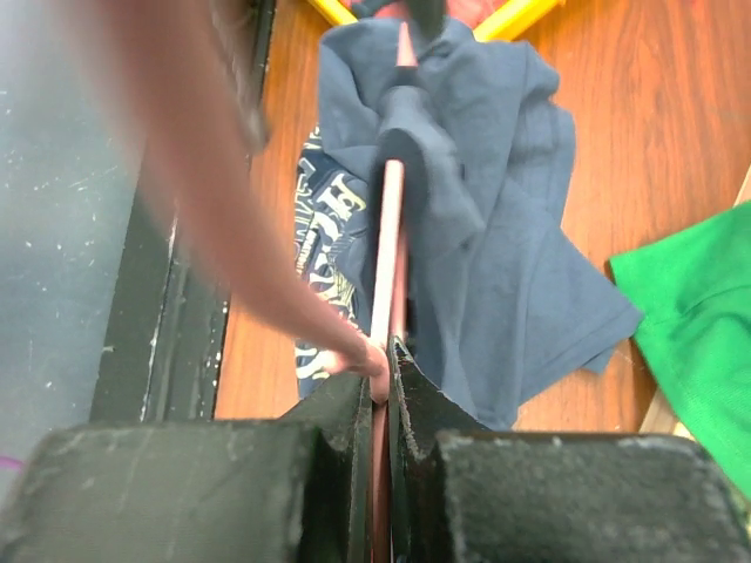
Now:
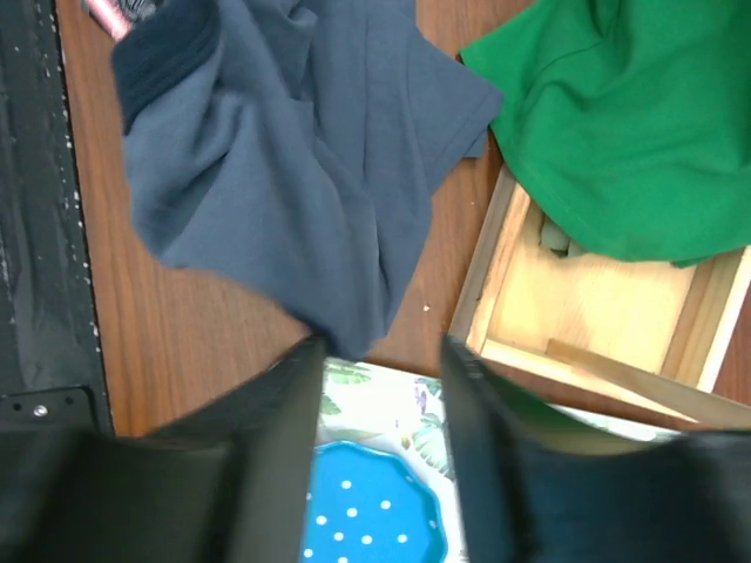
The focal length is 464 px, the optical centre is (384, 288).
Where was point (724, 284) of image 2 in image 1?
out of view
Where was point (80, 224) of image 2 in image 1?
[214, 383]
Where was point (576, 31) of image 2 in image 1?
out of view
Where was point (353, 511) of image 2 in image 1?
out of view
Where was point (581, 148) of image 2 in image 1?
out of view
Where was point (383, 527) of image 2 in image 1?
out of view
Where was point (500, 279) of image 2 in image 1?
hidden
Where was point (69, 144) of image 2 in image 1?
[225, 309]
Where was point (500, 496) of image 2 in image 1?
on the gripper
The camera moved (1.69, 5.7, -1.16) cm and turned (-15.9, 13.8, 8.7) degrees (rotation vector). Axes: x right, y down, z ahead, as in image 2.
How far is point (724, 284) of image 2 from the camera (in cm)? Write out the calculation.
In image 1: out of view, so can't triangulate
Depth by eye ~ 41.4 cm
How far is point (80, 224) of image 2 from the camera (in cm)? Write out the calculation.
In image 1: (214, 383)
Lens distortion: small
Without the rotation = (214, 383) rotated by (15.9, -13.8, -8.7) degrees = (88, 292)
Shift in y = 292 - 224 = 68 px
Pixels from centre = 292 - 288 = 4 px
Depth = (focal length * move down - pixels from centre * move ahead) / shift = (464 * 5.7 - 4 * (-1.16)) / 68 = (2644.8 - (-4.64)) / 68 = 2649.44 / 68 = 39.0 cm
